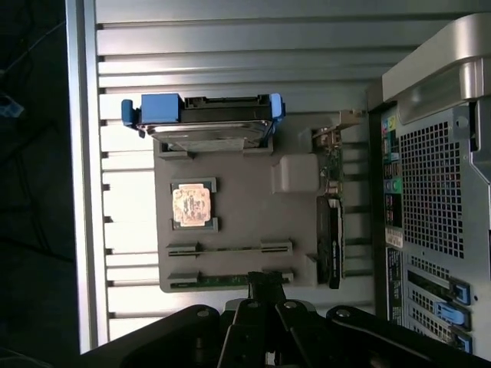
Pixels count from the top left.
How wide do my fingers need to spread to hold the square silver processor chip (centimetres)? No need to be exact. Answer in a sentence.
The estimated width of the square silver processor chip is 4 centimetres.
